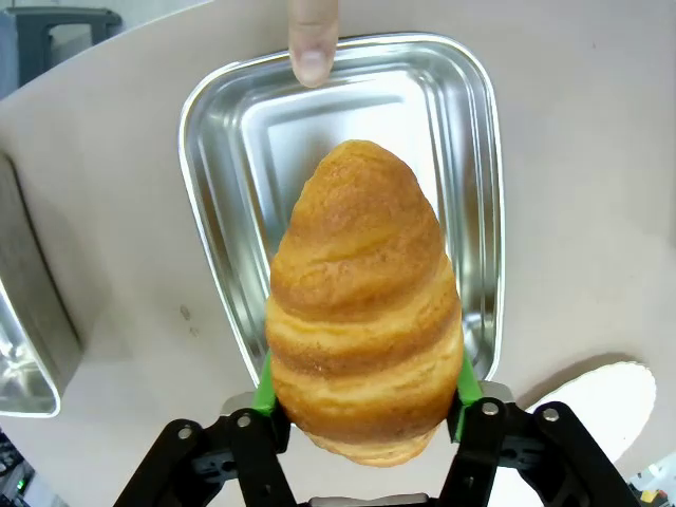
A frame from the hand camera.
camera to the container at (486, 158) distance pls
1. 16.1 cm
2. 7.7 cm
1.
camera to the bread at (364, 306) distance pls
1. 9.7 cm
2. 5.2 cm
1.
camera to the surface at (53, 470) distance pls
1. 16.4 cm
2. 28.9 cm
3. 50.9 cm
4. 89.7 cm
2.
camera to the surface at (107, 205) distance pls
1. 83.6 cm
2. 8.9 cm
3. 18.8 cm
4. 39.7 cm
3.
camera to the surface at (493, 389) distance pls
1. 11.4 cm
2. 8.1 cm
1.
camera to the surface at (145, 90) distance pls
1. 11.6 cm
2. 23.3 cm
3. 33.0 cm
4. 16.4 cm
4.
